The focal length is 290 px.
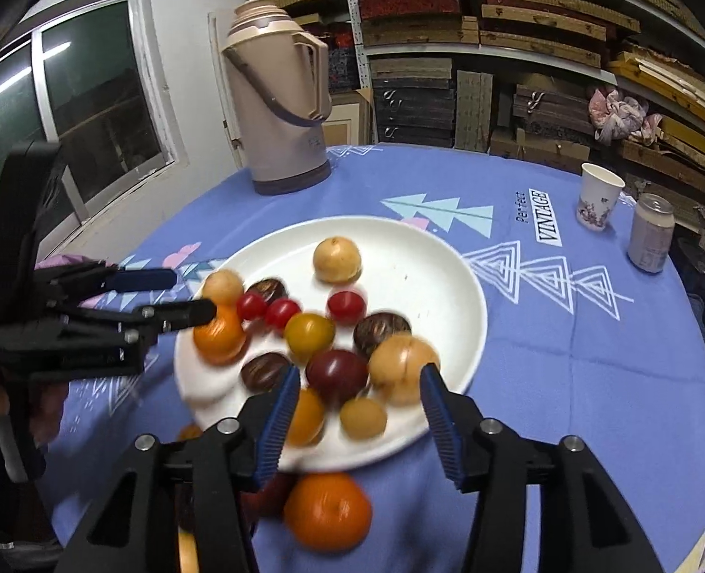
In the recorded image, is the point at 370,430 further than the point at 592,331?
No

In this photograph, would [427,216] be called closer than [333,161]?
Yes

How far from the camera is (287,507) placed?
0.121 m

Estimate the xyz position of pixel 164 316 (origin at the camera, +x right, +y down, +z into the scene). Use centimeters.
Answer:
(-10.0, 1.5, 13.3)

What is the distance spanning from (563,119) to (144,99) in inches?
75.55

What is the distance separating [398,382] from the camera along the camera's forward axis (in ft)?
0.530

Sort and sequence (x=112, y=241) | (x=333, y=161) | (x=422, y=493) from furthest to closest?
(x=112, y=241) → (x=333, y=161) → (x=422, y=493)

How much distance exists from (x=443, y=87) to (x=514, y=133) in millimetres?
400

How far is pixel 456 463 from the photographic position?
6.5 cm

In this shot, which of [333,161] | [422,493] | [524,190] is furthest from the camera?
[333,161]

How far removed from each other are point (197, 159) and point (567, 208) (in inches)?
60.90

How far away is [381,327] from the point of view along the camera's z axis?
20.6 cm

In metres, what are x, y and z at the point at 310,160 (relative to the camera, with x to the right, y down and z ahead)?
(-0.077, -0.227, 0.489)

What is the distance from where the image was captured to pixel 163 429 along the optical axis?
19.0 cm

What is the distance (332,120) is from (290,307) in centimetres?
134.6

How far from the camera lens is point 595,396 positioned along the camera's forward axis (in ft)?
0.513

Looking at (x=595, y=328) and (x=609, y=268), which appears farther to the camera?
(x=609, y=268)

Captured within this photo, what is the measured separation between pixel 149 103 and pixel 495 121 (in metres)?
1.742

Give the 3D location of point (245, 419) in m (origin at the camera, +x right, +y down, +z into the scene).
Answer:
(-0.034, 0.042, 0.081)

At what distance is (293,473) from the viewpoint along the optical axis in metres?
0.143

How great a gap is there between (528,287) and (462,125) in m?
1.206

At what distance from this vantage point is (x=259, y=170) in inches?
19.32

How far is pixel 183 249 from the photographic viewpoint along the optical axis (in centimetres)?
41.2
